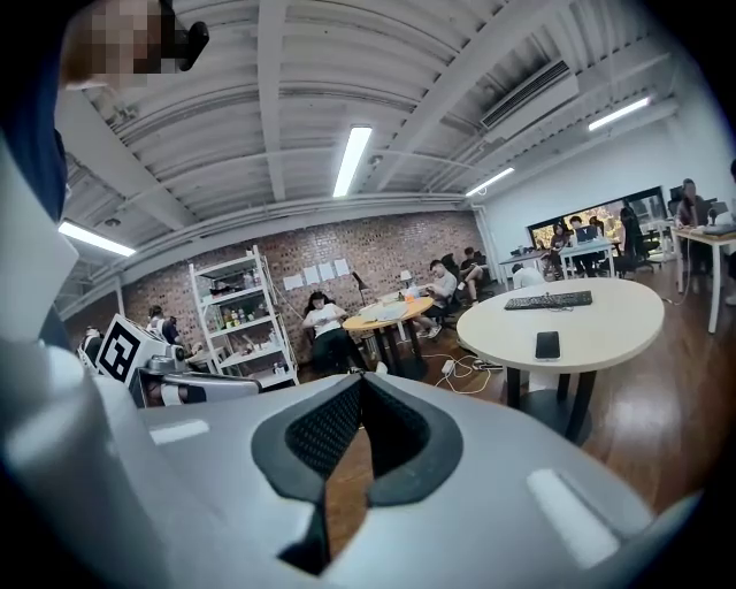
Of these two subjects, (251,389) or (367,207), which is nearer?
(251,389)

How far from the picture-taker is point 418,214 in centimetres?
349.7

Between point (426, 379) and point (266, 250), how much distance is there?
2.765 m

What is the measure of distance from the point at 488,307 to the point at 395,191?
3.195 m

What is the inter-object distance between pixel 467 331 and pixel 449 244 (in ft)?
11.742

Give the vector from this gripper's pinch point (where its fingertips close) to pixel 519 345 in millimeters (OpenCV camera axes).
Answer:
(502, 130, 319)

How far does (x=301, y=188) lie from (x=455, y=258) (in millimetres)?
3473

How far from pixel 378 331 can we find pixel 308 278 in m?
1.460

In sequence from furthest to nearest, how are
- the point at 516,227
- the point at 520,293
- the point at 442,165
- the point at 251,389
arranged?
the point at 516,227
the point at 442,165
the point at 520,293
the point at 251,389

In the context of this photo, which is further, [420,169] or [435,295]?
[420,169]

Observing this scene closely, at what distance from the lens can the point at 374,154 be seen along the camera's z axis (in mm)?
1718

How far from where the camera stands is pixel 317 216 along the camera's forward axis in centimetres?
278.8

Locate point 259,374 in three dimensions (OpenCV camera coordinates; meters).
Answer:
(-1.523, 1.288, 2.216)

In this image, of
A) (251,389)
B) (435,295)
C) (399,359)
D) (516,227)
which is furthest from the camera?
(516,227)

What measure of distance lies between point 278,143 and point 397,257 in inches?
101.16

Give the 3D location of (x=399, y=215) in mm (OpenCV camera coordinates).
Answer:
(758, -1458, 3344)

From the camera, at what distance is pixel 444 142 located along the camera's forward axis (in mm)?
2041

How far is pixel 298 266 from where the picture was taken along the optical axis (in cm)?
267.1

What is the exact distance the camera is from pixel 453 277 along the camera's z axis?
211.8 cm

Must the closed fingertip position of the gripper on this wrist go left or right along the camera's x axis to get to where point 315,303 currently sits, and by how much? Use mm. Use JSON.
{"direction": "left", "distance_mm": 650}

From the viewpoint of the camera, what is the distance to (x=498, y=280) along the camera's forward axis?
3846 mm

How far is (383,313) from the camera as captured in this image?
135.5 cm

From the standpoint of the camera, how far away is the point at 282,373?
204.4 cm

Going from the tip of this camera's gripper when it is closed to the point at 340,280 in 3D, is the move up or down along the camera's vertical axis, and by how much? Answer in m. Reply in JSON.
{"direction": "up", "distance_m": 0.180}

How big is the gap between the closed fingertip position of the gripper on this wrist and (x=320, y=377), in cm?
238.3

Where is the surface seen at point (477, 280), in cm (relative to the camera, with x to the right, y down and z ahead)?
(223.6, -14.7, 301.5)

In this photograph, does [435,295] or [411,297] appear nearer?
[411,297]
